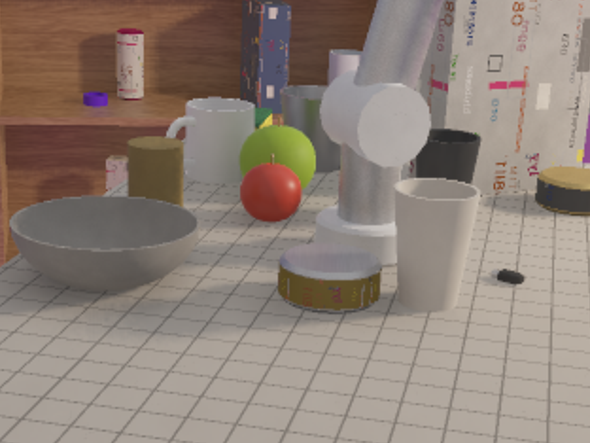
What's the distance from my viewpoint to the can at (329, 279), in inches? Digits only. 37
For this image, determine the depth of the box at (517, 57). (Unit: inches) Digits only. 51
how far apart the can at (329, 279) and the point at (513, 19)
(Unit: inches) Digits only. 19
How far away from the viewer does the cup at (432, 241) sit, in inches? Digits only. 37
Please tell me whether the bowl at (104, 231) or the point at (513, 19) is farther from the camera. point at (513, 19)
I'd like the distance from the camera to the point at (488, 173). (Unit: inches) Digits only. 52
